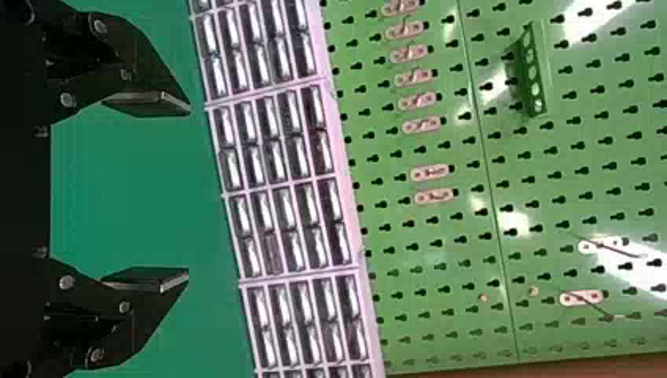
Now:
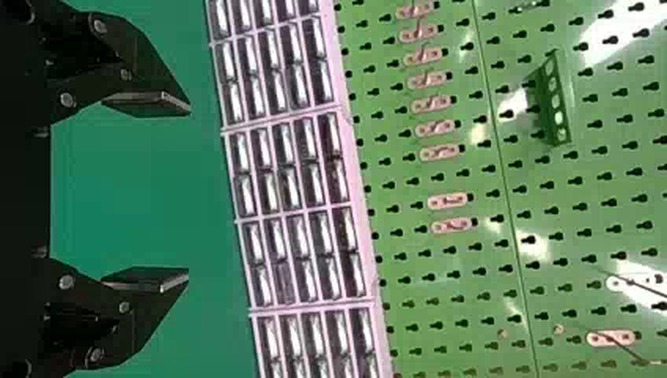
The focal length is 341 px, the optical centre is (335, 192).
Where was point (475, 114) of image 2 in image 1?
[456, 87]
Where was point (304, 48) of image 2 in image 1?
[286, 20]
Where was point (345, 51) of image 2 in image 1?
[327, 25]
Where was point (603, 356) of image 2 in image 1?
[573, 314]
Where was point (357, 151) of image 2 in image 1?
[341, 126]
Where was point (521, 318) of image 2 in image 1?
[499, 283]
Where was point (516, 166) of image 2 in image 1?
[495, 137]
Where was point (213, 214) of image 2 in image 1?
[199, 188]
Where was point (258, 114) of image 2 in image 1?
[242, 88]
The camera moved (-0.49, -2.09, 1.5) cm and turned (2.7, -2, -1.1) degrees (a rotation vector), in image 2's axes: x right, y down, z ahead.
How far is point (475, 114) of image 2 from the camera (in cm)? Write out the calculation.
Same point in image 1: (456, 87)
Lens distortion: small
With the camera's turn undone = (456, 87) rotated by (-2.7, 2, 1.1) degrees = (470, 106)
Disparity in y = 106 - 114 = -8 px, too small to triangulate
Estimated depth ≈ 67.4 cm
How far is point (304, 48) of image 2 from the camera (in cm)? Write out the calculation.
Same point in image 1: (286, 20)
Lens distortion: small
With the camera's turn undone = (286, 20) rotated by (-2.7, 2, 1.1) degrees = (302, 40)
Disparity in y = 40 - 48 = -8 px, too small to triangulate
Estimated depth ≈ 58.1 cm
